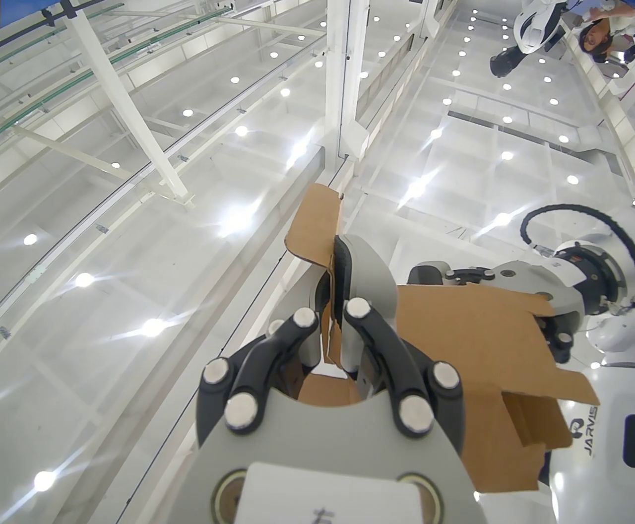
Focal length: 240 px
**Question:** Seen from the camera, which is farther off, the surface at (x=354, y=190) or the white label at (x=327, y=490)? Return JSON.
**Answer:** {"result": "surface at (x=354, y=190)"}

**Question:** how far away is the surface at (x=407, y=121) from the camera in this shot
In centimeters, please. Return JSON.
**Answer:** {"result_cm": 509}

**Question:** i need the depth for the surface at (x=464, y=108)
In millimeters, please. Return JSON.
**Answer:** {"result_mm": 5014}

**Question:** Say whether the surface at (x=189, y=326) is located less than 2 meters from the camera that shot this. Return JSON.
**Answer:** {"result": false}

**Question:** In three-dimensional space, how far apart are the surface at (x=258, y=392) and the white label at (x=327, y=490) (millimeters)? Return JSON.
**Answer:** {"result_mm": 27}

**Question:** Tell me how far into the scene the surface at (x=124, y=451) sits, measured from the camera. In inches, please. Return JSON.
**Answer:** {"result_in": 99}

